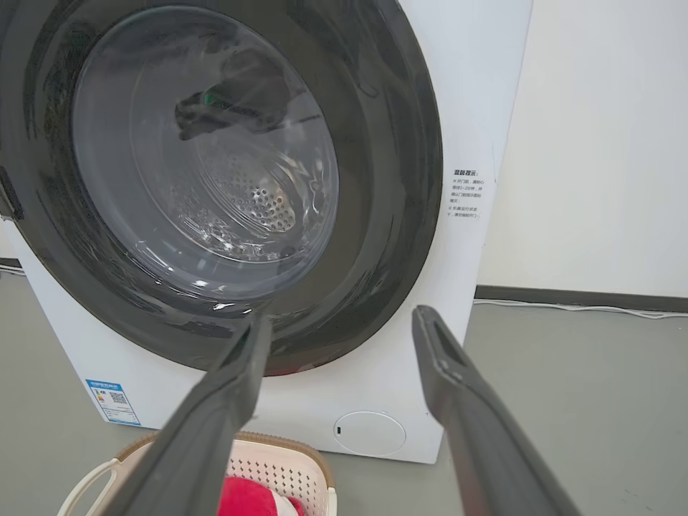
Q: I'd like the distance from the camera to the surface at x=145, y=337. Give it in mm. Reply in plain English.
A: The distance between the camera and the surface at x=145, y=337 comes out to 461 millimeters.
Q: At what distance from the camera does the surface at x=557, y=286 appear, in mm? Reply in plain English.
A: The range from the camera to the surface at x=557, y=286 is 880 millimeters.
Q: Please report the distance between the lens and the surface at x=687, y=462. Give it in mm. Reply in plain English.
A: The picture puts the surface at x=687, y=462 at a depth of 524 millimeters.
